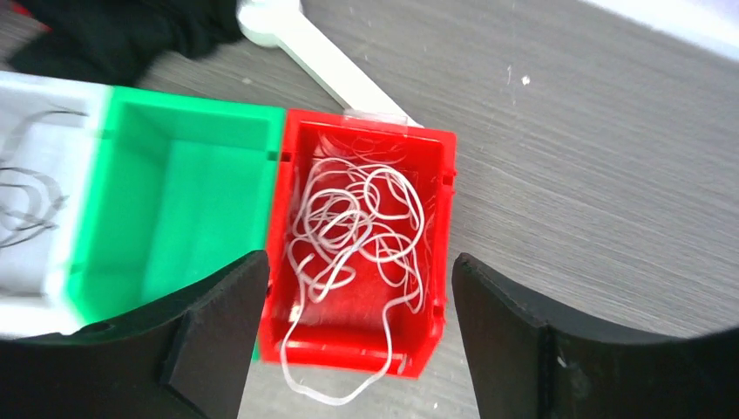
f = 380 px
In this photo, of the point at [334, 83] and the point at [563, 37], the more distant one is the point at [563, 37].
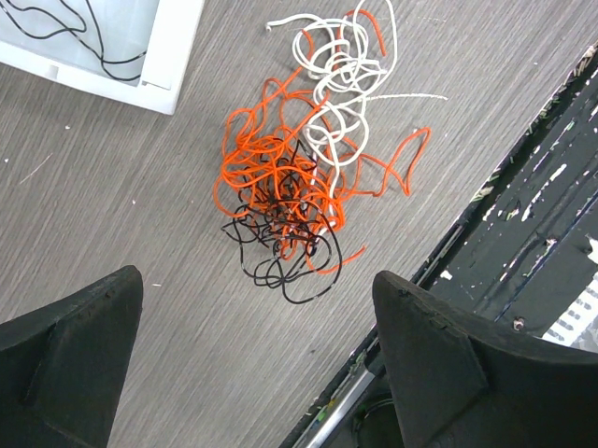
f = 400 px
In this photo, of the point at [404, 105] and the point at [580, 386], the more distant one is the point at [404, 105].
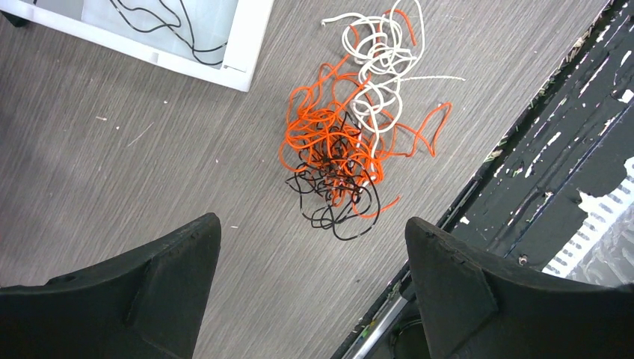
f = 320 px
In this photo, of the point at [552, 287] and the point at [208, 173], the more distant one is the point at [208, 173].
